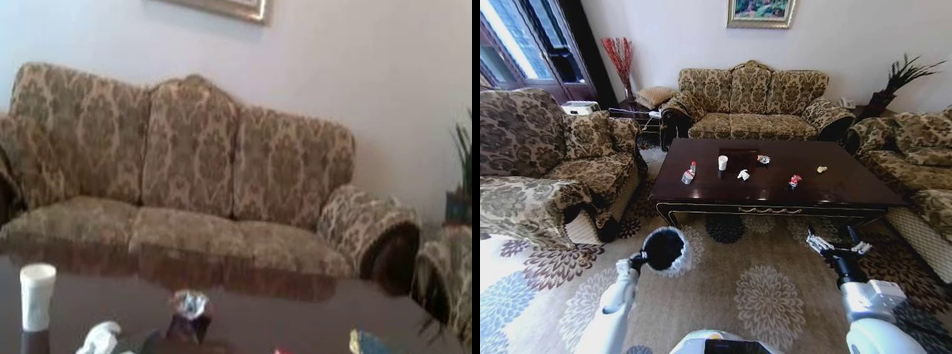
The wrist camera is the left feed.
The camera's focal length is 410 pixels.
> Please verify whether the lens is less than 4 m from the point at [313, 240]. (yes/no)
Yes
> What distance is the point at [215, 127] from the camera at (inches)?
About 96.4 in from the camera.
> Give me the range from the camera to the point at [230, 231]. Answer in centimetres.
The depth is 206.4 cm.
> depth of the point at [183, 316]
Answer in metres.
1.031 m, roughly.
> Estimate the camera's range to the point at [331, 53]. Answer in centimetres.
The point at [331, 53] sits about 281.5 cm away.
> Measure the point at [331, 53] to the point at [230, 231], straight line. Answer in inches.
It's about 51.7 in.
